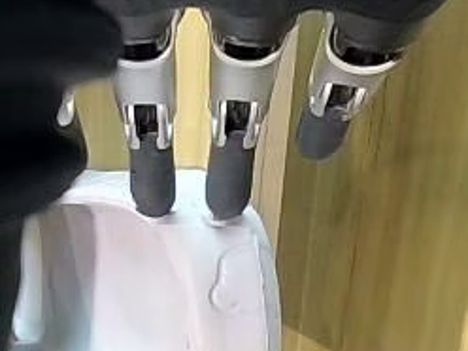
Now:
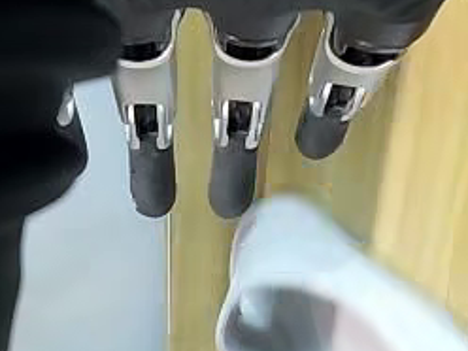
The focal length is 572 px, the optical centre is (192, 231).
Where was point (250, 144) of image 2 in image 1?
on the gripper
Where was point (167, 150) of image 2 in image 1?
on the gripper
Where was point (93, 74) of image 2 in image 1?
on the gripper
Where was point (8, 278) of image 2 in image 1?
on the gripper
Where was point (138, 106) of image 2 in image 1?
on the gripper
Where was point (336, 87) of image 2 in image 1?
on the gripper
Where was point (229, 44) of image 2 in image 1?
on the gripper
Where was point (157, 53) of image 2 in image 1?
on the gripper
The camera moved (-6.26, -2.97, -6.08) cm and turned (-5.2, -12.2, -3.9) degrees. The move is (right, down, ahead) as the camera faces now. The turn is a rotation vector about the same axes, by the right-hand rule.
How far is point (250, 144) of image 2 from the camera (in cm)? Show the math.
Match in image 1: it moves with the camera, so can't triangulate
Depth by eye ≈ 15.6 cm
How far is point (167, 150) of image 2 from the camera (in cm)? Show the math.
Match in image 1: it moves with the camera, so can't triangulate
Depth by eye ≈ 15.5 cm
